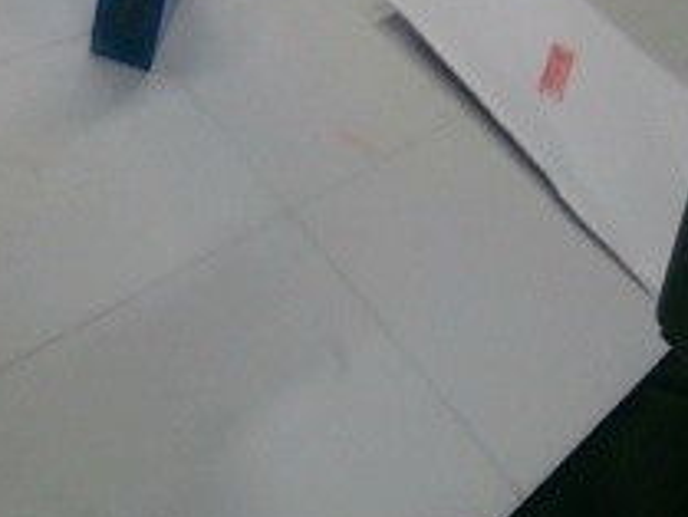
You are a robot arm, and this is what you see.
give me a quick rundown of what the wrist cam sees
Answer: A pale surface with two thin crossing lines fills most of the view. A white sheet with a small red mark lies at the upper right, and part of a blue object shows at the top left. Dark areas cover the lower right corner, and the image is a bit blurry.
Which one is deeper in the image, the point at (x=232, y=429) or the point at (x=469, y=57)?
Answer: point at (x=469, y=57)
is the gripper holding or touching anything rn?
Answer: I can't see it holding or touching anything in this frame.
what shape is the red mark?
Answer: It's roughly a rectangle.
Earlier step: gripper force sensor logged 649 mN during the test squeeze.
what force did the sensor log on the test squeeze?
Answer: It logged 649 mN.
